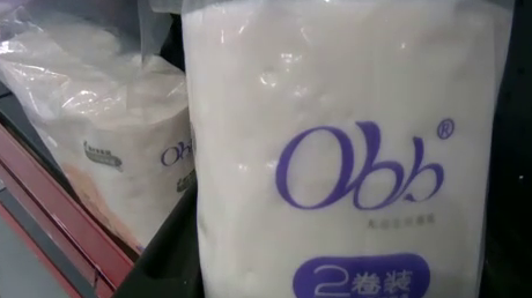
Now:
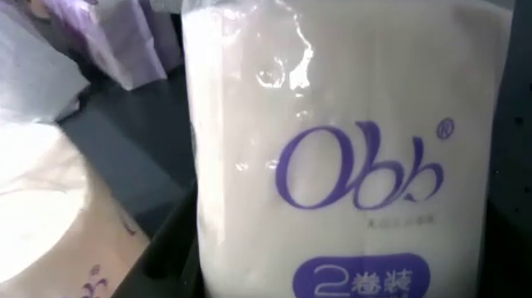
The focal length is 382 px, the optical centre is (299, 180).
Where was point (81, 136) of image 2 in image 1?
hidden
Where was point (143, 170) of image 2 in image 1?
hidden
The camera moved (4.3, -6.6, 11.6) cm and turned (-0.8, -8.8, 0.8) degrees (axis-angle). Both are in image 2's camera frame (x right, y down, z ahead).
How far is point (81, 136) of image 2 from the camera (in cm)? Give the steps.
Same point in image 1: hidden, so can't triangulate
Depth: about 41.9 cm
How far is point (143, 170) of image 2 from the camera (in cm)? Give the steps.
Same point in image 1: hidden, so can't triangulate
Depth: about 37.4 cm
